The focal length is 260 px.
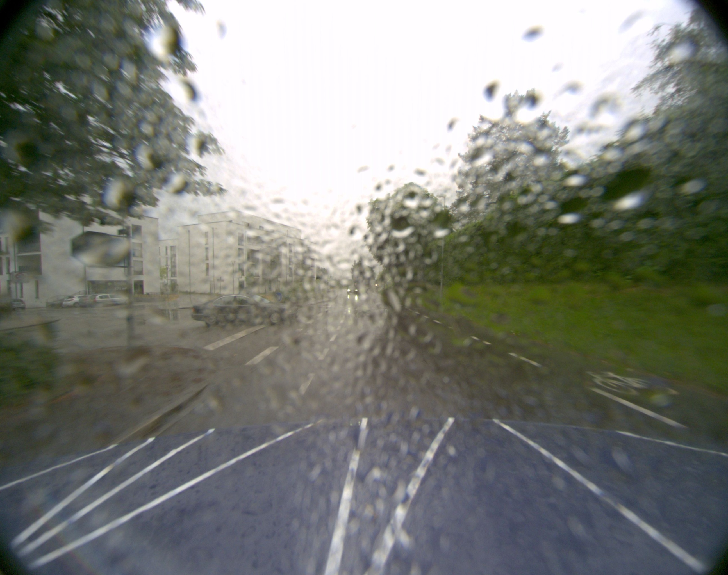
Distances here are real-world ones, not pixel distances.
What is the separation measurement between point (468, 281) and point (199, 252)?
5018cm

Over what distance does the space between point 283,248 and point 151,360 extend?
192 ft

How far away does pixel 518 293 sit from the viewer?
39.0ft

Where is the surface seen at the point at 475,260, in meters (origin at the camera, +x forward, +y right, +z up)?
(16.98, 7.30, 2.00)

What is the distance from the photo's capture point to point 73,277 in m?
35.5

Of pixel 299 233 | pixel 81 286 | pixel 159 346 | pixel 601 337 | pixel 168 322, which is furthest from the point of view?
pixel 299 233

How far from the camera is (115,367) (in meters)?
5.55

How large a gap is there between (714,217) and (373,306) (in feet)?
56.5

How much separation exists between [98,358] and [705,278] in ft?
50.5

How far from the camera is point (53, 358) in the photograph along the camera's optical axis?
3.79m

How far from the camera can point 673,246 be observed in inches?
262

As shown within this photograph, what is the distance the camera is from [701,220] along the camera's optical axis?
6263 millimetres

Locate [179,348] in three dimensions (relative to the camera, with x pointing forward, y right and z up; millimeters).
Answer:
(7847, -5714, -1787)

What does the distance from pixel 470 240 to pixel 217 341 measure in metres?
15.7

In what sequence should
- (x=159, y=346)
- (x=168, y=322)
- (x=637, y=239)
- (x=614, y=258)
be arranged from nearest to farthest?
(x=637, y=239)
(x=159, y=346)
(x=614, y=258)
(x=168, y=322)

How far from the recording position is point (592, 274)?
9117mm

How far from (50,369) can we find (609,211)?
44.5ft

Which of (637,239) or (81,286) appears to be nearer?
(637,239)

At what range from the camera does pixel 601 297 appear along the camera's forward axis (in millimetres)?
8169

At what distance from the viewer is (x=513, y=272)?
13.0 meters

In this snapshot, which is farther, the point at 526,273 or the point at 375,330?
the point at 526,273

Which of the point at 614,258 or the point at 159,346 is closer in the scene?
the point at 159,346

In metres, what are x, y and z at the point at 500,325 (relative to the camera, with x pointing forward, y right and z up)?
(9.08, 4.81, -1.24)
